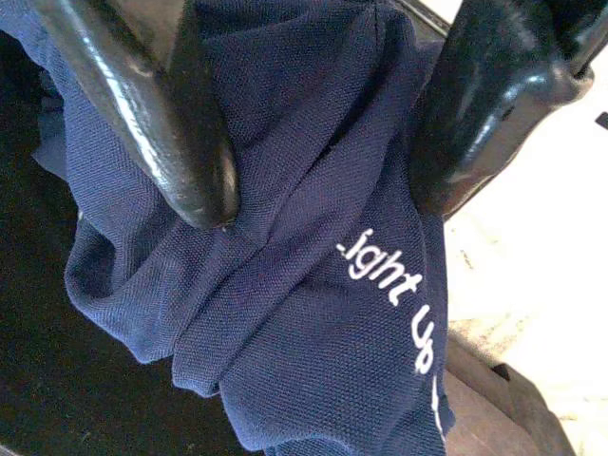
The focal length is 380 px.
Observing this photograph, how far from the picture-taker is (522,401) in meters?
0.792

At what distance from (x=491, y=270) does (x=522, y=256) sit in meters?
0.067

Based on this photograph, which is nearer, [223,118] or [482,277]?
[223,118]

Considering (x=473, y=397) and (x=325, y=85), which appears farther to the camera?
(x=473, y=397)

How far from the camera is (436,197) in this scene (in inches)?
3.70

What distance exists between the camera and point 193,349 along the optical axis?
0.100 meters

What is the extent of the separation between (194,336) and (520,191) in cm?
78.4

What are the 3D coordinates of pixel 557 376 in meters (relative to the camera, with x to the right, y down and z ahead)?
(0.623, 0.362, 0.928)

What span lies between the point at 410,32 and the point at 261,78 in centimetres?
4.1

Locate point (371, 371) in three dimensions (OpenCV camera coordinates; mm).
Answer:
(16, 33, 89)

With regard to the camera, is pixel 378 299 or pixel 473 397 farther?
pixel 473 397

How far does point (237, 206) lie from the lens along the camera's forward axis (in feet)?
0.310

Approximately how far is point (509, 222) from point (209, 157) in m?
0.822

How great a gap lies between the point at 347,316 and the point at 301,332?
1.2cm

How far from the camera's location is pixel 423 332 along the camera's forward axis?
0.312 feet

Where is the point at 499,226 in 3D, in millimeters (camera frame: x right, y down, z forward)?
(402, -7, 781)

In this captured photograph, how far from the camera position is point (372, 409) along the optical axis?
0.087 meters

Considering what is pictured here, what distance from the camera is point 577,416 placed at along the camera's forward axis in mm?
974

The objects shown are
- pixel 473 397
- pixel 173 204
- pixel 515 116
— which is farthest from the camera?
pixel 473 397

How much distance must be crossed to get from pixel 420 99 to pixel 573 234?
0.836 meters

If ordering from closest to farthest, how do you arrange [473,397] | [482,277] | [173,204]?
1. [173,204]
2. [473,397]
3. [482,277]

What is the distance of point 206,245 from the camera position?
3.92 inches

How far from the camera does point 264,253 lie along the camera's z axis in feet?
0.325
